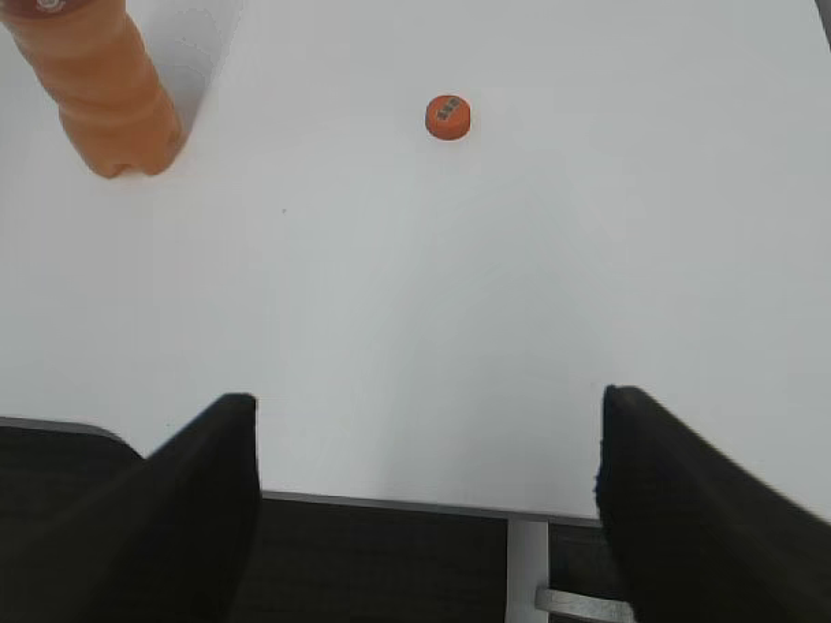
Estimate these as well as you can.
Say whether the bottle at pixel [84, 47] is less than 20 centimeters from the pincer tips. Return JSON. Answer: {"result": false}
Say whether the orange cap at pixel [447, 116] is less than 21 centimeters from the pincer tips. Return JSON. Answer: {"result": false}
